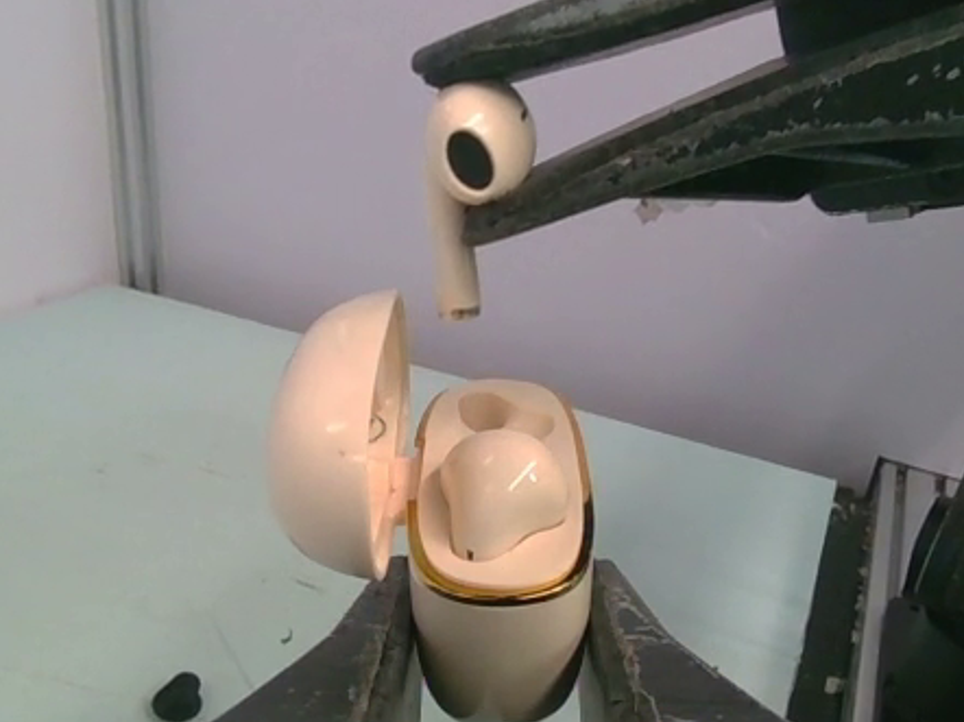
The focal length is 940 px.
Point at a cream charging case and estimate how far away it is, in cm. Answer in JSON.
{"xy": [483, 485], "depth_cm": 10.8}
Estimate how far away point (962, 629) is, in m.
0.43
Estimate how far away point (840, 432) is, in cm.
76.2
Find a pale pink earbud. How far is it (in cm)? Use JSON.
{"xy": [483, 136], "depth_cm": 11.2}
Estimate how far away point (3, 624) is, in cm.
47.1
